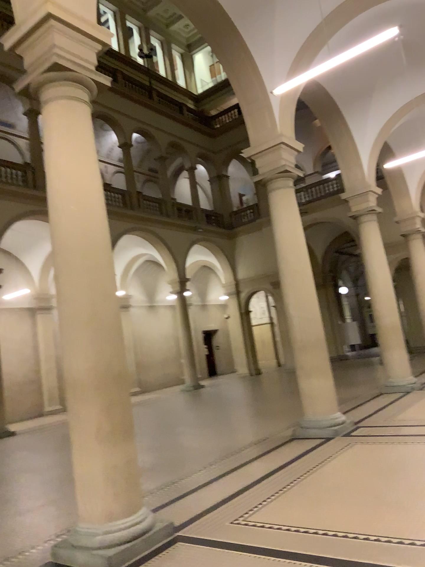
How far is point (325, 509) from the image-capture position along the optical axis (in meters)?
3.96

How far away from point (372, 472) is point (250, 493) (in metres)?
1.26

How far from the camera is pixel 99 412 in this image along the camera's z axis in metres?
3.85

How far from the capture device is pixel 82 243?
4062mm

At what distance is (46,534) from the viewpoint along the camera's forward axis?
4.28 metres

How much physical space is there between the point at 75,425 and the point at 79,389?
0.29 meters

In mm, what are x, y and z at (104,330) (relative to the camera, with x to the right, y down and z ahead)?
(-914, 447, 4012)

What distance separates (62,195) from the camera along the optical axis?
4160 millimetres

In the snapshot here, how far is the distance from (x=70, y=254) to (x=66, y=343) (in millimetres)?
751

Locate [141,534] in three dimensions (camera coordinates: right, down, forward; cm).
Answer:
(-56, 206, 380)

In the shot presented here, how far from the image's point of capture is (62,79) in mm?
4363

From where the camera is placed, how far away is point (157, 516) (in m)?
4.27

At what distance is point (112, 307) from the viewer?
13.5 feet

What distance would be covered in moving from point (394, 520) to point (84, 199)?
361cm

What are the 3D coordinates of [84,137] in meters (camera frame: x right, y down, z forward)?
(-1.15, -1.27, 4.28)

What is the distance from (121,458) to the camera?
384 cm

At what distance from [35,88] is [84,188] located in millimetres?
1121
